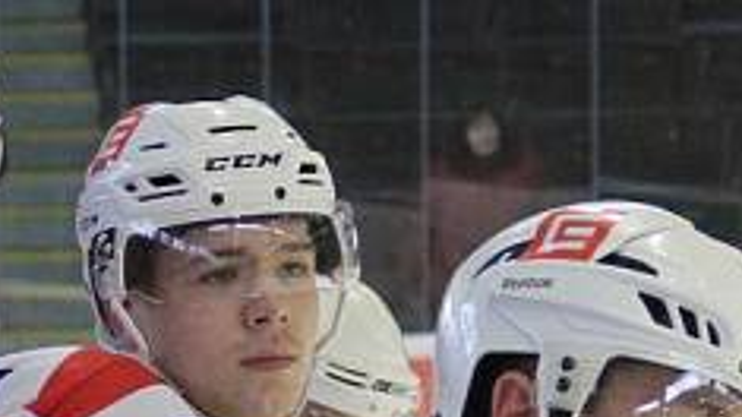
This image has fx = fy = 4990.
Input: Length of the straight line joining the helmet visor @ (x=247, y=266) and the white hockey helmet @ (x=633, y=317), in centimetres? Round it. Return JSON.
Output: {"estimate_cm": 115}
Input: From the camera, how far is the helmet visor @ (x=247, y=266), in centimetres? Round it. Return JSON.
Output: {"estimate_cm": 488}
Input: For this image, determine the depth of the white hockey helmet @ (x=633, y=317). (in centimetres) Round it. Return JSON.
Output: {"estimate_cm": 376}
